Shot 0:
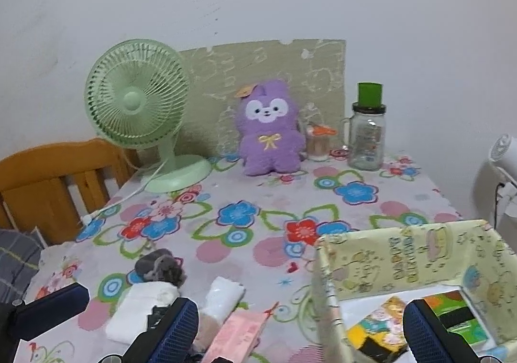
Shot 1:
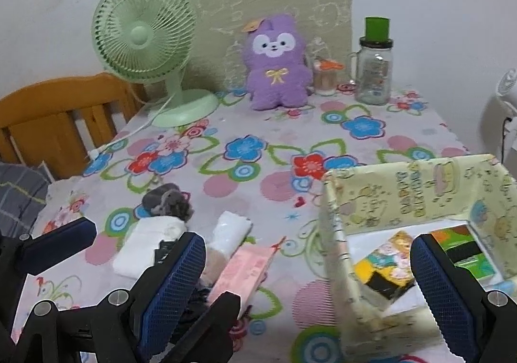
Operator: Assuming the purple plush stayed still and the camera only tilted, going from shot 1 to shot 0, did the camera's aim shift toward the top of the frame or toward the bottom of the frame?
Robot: toward the top of the frame
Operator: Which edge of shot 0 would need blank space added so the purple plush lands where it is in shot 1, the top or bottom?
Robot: bottom
